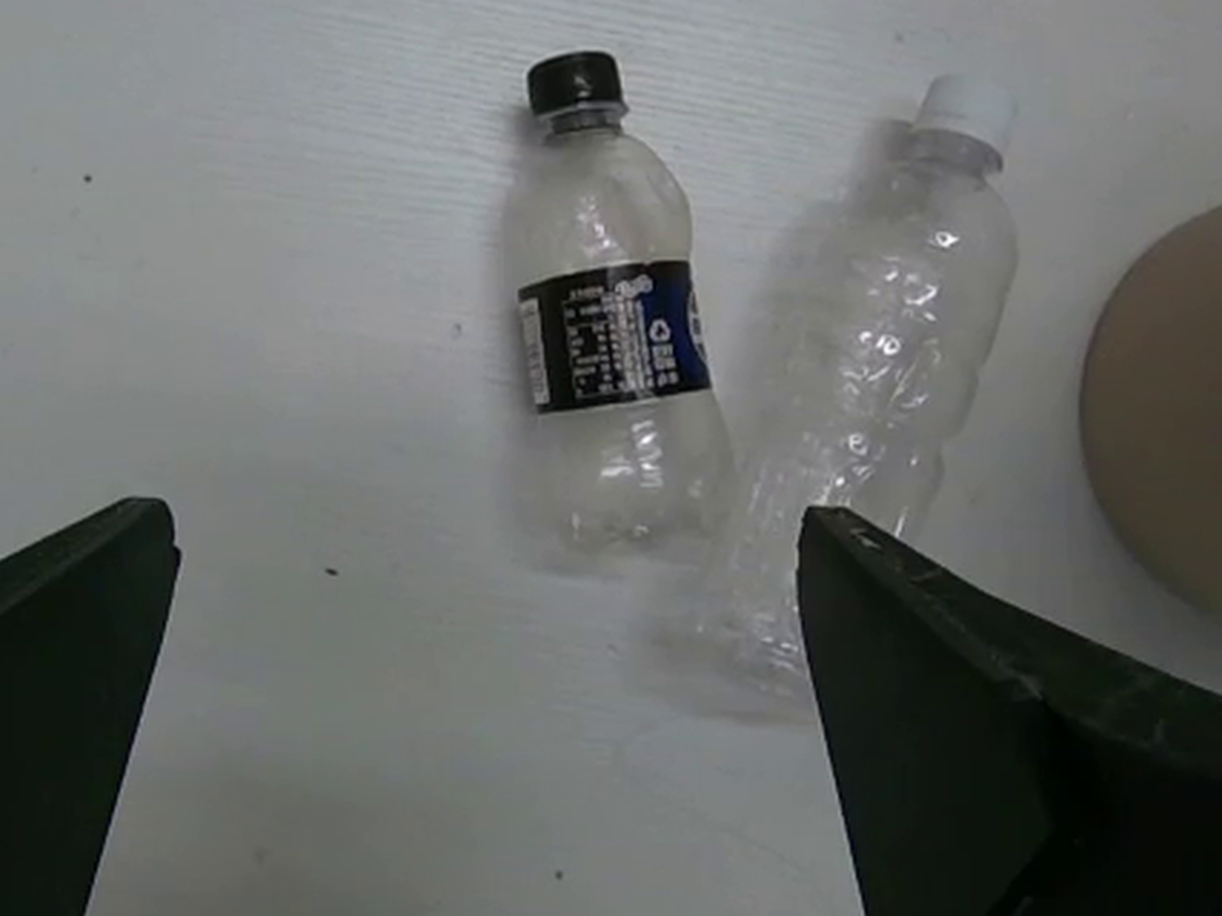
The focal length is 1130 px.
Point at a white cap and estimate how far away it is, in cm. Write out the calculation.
Location: (971, 107)
Edges: (925, 98), (1010, 122)
Size in pixels = sqrt((1010 - 925)^2 + (122 - 98)^2) = 88 px
Actual size: about 2.8 cm
Distance = focal length * actual size / size in pixels = 1130 * 2.8 / 88 = 36.0 cm
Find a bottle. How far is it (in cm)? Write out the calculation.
Location: (633, 450)
Edges: (565, 55), (645, 538)
Size in pixels = sqrt((645 - 565)^2 + (538 - 55)^2) = 490 px
Actual size: about 15.3 cm
Distance = focal length * actual size / size in pixels = 1130 * 15.3 / 490 = 35.3 cm
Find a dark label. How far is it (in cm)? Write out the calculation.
Location: (613, 336)
Edges: (528, 350), (700, 321)
Size in pixels = sqrt((700 - 528)^2 + (350 - 321)^2) = 174 px
Actual size: about 5.4 cm
Distance = focal length * actual size / size in pixels = 1130 * 5.4 / 174 = 35.1 cm
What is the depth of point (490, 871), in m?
0.396
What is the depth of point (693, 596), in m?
0.399
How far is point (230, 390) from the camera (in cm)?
38.4
